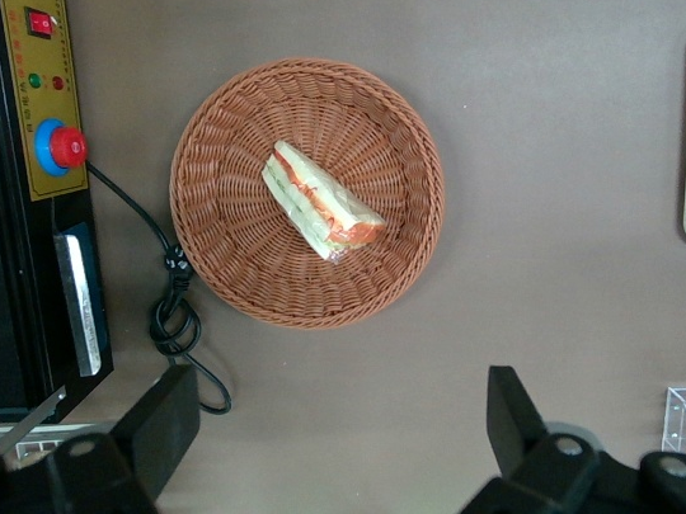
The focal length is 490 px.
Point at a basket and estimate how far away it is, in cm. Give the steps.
Location: (228, 248)
Endpoints: (169, 194), (443, 194)
Size in the image = 443 - 169 = 274 px
Real size ~ 29.1 cm
Depth = focal length * real size / size in the image = 490 * 29.1 / 274 = 52.0 cm
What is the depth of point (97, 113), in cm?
55.4
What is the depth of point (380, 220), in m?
0.546
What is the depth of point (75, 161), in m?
0.498
